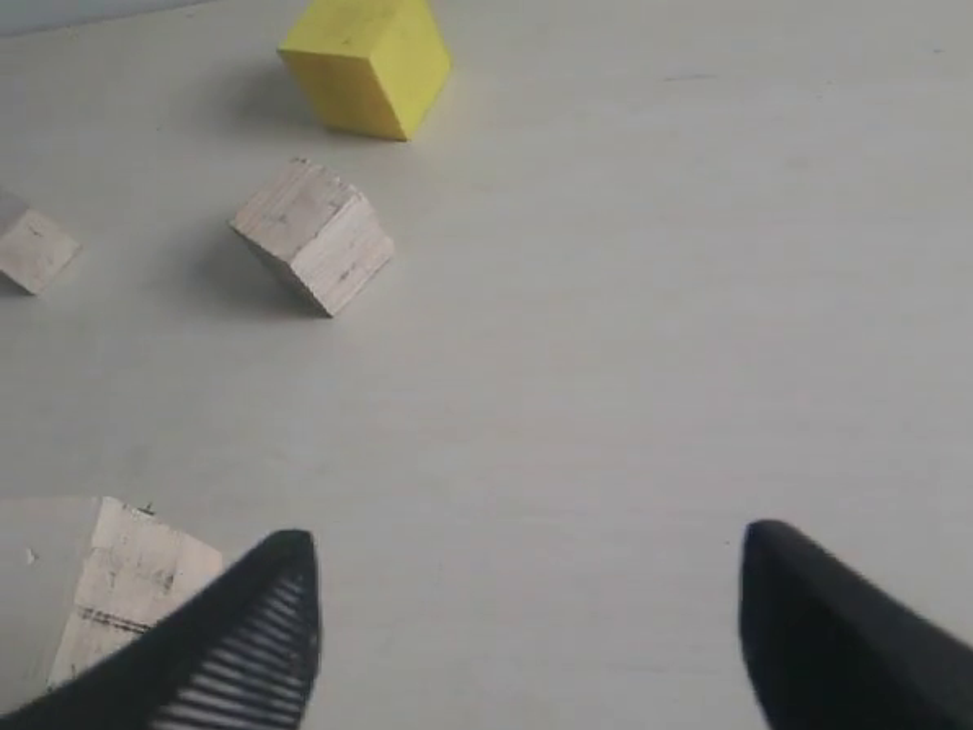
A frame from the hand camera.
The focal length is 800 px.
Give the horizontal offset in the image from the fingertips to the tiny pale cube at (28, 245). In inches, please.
11 in left

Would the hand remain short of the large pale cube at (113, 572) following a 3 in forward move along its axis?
yep

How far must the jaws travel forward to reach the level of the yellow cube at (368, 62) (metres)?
0.34 m

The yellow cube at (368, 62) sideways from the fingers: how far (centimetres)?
7 cm left

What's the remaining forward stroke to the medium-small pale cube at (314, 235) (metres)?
0.27 m

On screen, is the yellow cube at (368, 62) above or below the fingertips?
above

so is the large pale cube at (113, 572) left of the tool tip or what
yep

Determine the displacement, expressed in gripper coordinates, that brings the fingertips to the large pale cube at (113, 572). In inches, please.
6 in left, 4 in down and 6 in forward

